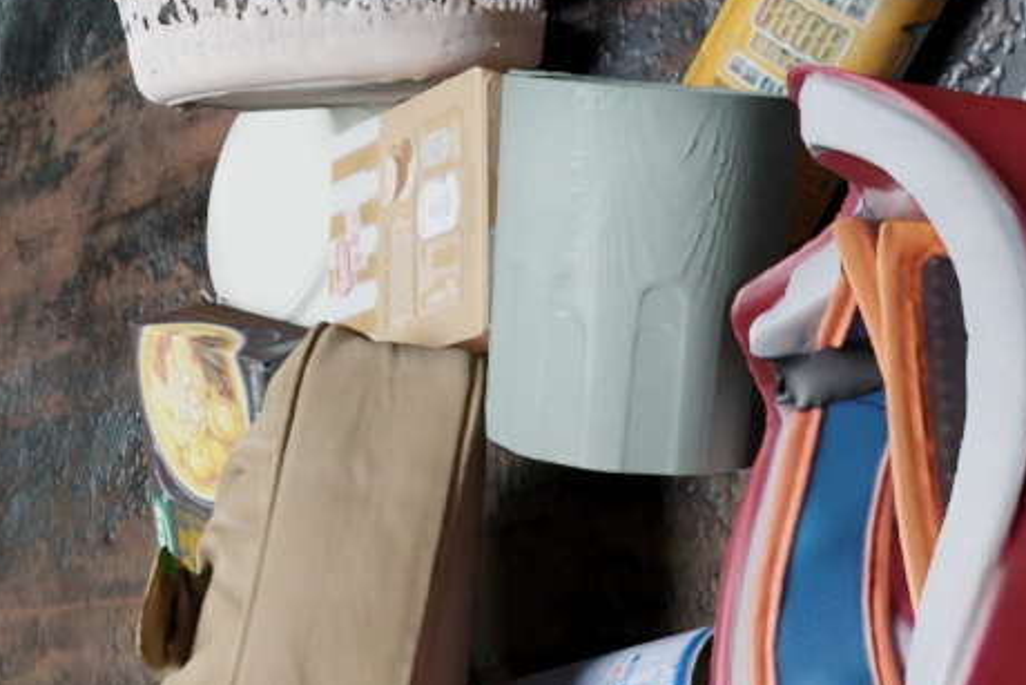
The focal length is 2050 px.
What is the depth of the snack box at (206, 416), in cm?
83.8
